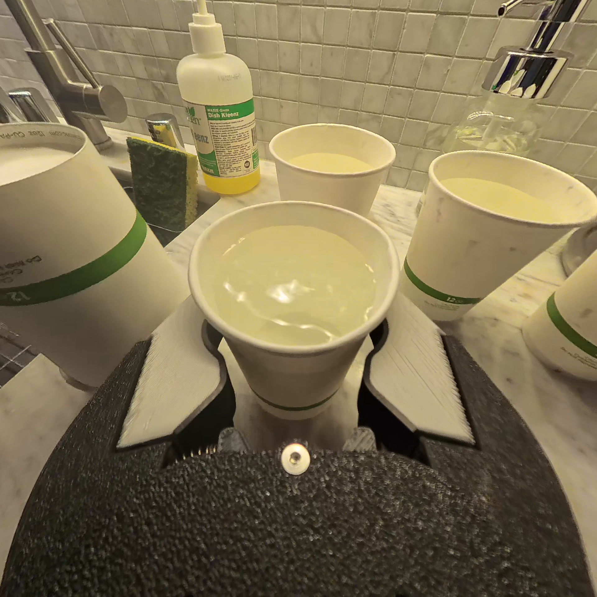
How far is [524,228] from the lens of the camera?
0.414ft

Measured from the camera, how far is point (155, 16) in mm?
325

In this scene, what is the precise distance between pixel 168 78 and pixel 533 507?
550 millimetres

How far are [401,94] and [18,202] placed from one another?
0.359 metres

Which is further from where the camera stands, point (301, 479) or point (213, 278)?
point (213, 278)

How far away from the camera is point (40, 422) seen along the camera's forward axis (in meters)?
0.161

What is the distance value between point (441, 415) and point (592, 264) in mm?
186

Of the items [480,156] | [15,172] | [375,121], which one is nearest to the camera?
[15,172]

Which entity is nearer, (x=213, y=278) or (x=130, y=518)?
(x=130, y=518)

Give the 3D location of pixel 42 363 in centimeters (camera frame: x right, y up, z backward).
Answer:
(-19.1, -4.8, -18.6)

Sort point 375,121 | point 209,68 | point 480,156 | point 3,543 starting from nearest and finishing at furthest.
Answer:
point 3,543 → point 480,156 → point 209,68 → point 375,121

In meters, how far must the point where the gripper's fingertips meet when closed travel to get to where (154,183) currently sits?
0.314

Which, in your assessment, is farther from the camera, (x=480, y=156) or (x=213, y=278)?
(x=480, y=156)

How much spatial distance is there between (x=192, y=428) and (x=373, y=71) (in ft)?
1.245

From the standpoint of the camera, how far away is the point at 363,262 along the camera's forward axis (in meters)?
0.123

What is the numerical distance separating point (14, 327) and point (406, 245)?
308 millimetres

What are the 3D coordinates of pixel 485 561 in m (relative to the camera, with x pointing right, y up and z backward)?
(0.029, -0.041, -0.040)

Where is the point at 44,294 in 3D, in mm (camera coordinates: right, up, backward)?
(-94, 1, -93)

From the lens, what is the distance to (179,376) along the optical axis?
7.4 cm

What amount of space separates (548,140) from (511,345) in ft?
0.774

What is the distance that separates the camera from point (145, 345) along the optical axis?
3.34 inches

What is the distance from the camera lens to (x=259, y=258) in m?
0.130

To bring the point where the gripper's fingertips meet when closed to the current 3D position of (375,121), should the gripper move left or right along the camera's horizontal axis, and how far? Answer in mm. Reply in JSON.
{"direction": "right", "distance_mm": 97}

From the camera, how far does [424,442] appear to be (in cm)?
5.9

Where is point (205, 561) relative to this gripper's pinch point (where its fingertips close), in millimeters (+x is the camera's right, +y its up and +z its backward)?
(-15, -56, 113)

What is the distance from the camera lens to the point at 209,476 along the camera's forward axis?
49 mm

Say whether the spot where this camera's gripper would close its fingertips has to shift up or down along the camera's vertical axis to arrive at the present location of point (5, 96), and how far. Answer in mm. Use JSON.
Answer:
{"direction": "up", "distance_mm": 344}
